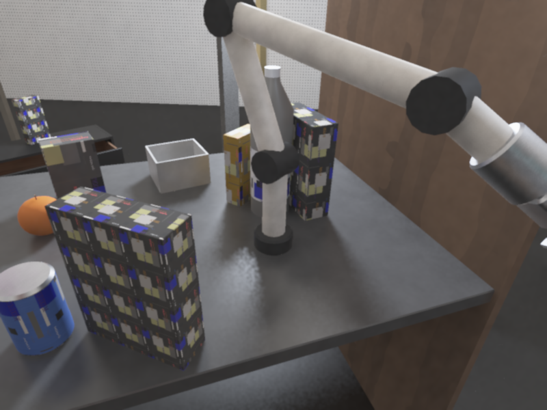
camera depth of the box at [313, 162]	0.734 m
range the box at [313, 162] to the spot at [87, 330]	0.488 m
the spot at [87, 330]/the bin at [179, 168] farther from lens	The bin at [179, 168]
